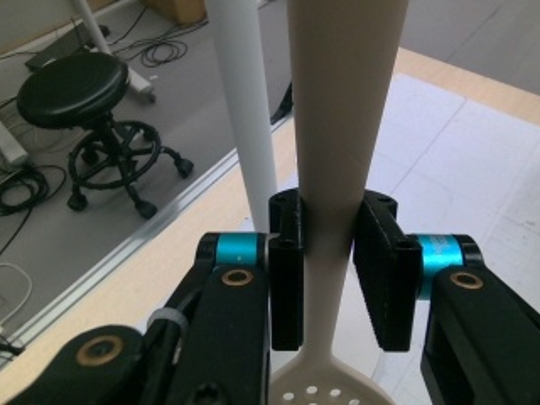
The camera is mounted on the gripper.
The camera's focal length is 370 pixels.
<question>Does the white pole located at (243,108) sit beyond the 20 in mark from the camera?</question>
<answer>nope</answer>
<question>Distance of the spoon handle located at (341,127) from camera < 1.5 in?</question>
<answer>nope</answer>
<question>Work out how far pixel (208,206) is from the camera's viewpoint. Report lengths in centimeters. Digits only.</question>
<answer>52.2</answer>
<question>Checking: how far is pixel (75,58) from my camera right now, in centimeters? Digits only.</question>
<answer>116.0</answer>
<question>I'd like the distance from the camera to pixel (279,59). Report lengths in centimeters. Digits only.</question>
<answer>183.6</answer>
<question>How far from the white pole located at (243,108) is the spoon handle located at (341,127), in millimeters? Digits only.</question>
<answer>101</answer>
